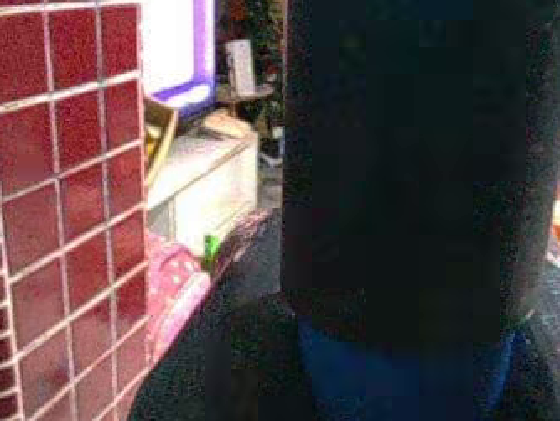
Between the spot at pixel [493, 369] and the spot at pixel [129, 351], the object deeper in the scene is the spot at pixel [129, 351].
The distance from the camera to the spot at pixel [252, 329] is 64 millimeters.
The spot at pixel [103, 143] is at a depth of 448 millimeters.
Looking through the camera, the spot at pixel [15, 61] is about 360 millimeters away.
The direct distance between the spot at pixel [436, 406] and the spot at pixel [129, 351] works out to 498 millimeters.
The camera sees the spot at pixel [342, 383] at a depth of 61 millimeters.
From where the picture was taken, the spot at pixel [436, 406] is about 60 millimeters away.
